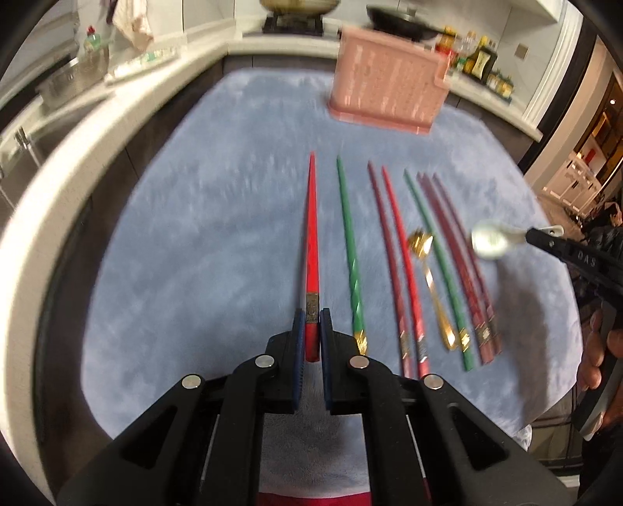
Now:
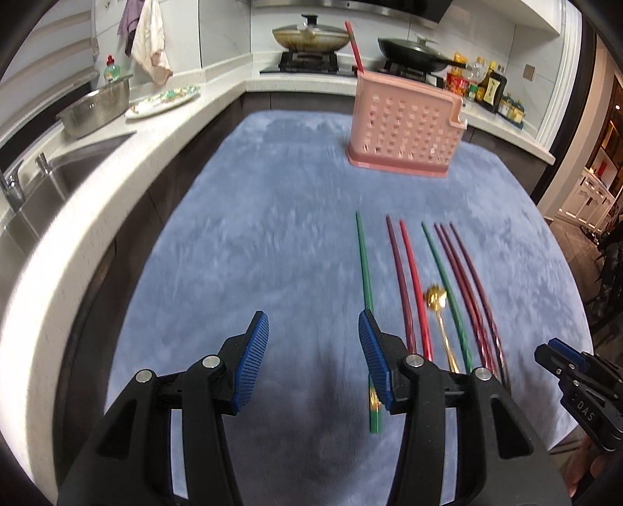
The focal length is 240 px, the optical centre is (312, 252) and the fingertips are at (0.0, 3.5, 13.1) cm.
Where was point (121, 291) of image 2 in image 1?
[94, 244]
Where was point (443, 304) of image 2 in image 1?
[428, 250]
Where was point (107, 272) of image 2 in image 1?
[81, 227]
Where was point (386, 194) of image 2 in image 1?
[368, 143]
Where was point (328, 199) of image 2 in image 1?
[308, 145]
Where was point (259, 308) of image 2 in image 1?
[236, 250]
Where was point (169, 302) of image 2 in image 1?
[144, 251]
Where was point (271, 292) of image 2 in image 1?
[248, 233]
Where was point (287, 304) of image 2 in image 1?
[264, 244]
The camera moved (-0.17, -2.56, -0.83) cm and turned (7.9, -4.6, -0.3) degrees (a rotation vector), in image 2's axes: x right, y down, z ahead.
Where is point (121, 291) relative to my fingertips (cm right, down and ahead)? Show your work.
Match in image 1: (94, 244)
Lens distortion: too large to triangulate
Depth by eye ≈ 23.5 cm
Right of the camera ≈ -24.7 cm
Down from the camera ≈ 5.0 cm
From the fingertips = (right, down, depth) - fingertips = (-24.7, 5.0, 23.5) - (0.0, 3.5, 13.1) = (-24.7, 1.5, 10.4) cm
Would closing now pinch that exact spot? no
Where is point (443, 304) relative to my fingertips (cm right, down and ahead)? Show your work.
Match in image 1: (428, 250)
Lens distortion: too large to triangulate
Depth by eye ≈ 21.2 cm
Right of the camera ≈ 13.3 cm
Down from the camera ≈ 5.2 cm
From the fingertips = (right, down, depth) - fingertips = (13.3, 5.2, 21.2) - (0.0, 3.5, 13.1) = (13.3, 1.7, 8.1) cm
Would closing now pinch that exact spot? no
